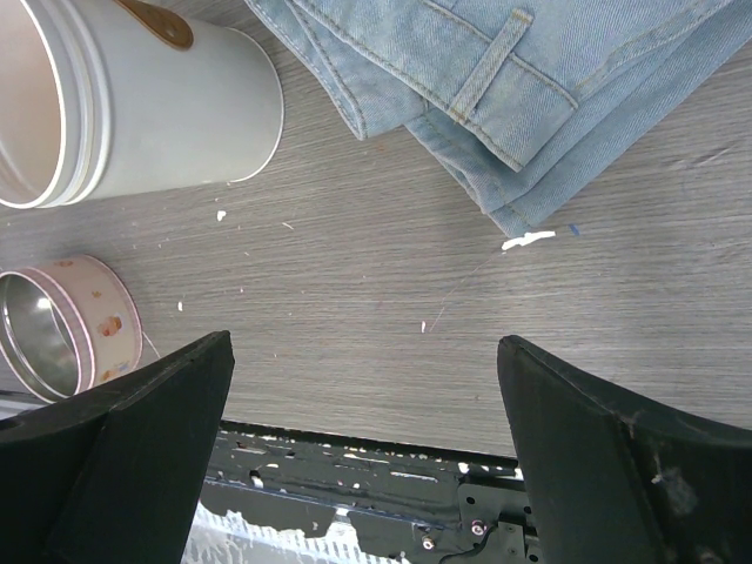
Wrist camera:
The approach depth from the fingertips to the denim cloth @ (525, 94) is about 13 centimetres.
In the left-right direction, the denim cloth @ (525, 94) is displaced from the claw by 8 centimetres to the right.
